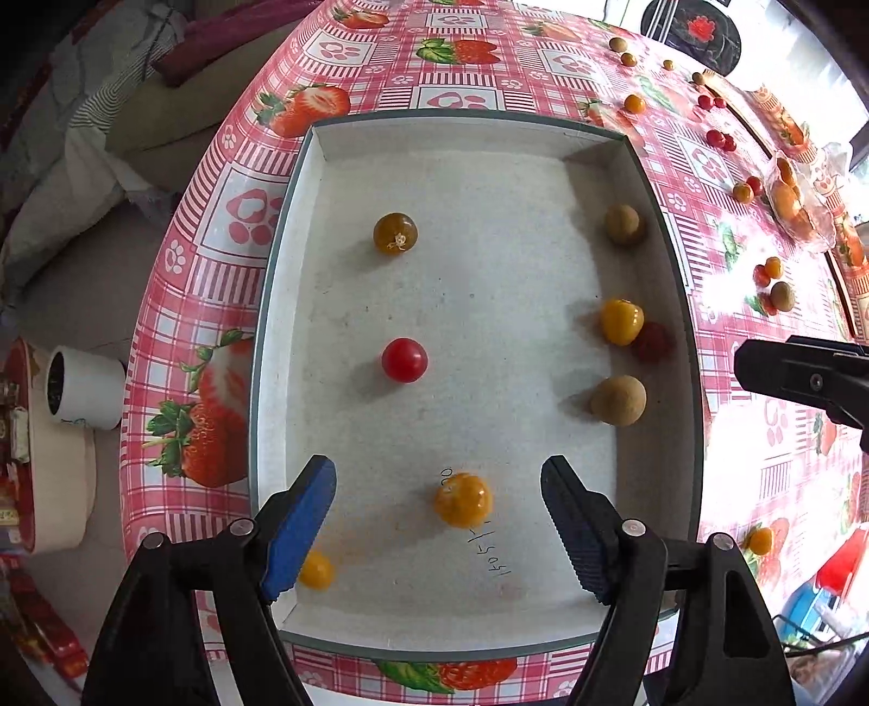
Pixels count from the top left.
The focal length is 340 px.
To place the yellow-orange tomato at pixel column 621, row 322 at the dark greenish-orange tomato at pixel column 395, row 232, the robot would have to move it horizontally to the left in the image.
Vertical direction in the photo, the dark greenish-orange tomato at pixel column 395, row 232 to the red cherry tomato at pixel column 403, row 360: down.
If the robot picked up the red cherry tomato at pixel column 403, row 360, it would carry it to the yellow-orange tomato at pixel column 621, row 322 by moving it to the right in the frame.
